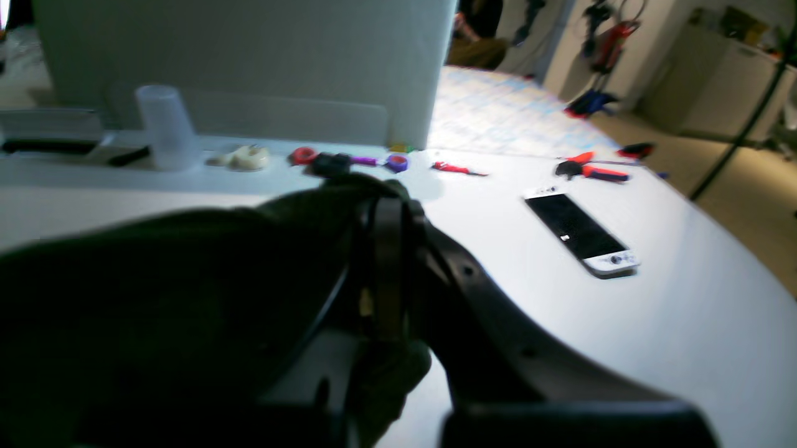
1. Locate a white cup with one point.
165,127
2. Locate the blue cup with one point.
not in frame
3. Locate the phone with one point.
579,233
